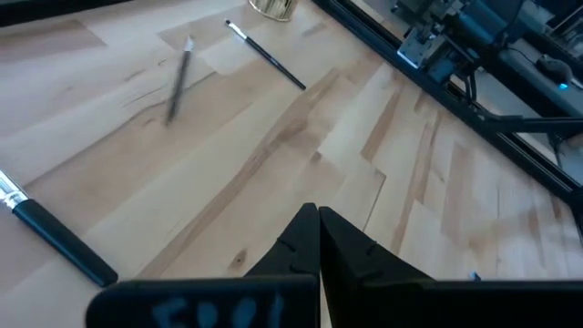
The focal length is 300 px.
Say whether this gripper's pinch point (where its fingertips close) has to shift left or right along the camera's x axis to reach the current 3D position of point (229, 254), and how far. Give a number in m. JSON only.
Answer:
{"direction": "left", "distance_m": 0.058}

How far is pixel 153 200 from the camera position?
0.215 m

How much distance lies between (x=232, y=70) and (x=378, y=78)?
0.858ft

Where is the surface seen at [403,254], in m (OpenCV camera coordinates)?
(0.110, 0.089, 0.297)

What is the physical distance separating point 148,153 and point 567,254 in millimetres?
589

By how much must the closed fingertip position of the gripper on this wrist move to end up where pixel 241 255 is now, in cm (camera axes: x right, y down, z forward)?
(-4.9, 4.7, 11.1)

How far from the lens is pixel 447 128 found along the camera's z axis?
501 mm

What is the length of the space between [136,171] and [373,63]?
432 mm

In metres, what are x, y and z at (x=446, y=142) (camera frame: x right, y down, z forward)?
(0.246, -0.039, 0.472)

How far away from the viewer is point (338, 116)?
1.249ft

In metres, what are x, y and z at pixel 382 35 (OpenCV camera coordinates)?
(0.170, -0.255, 0.568)

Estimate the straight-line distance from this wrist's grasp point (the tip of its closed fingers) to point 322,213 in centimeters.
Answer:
1.4

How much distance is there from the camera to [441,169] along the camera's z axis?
0.420 meters

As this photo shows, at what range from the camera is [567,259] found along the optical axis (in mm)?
434

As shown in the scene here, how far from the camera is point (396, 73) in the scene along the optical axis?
0.535 m

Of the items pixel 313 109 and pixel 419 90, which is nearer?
pixel 313 109

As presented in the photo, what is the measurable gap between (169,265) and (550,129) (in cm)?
60.9

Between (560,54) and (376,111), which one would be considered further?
(560,54)

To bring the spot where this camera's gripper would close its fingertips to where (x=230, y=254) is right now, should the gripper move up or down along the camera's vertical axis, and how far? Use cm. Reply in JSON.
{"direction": "down", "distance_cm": 4.6}

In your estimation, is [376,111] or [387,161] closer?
[387,161]

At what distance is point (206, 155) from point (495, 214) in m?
0.404

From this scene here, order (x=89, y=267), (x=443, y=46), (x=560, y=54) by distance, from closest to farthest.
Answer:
1. (x=89, y=267)
2. (x=443, y=46)
3. (x=560, y=54)

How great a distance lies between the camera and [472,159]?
47.8 centimetres

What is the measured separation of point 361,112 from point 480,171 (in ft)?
0.752

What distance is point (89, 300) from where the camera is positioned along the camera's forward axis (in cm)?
16.5

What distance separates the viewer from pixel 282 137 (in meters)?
0.315

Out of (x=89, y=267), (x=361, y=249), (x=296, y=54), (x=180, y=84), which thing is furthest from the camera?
(x=296, y=54)
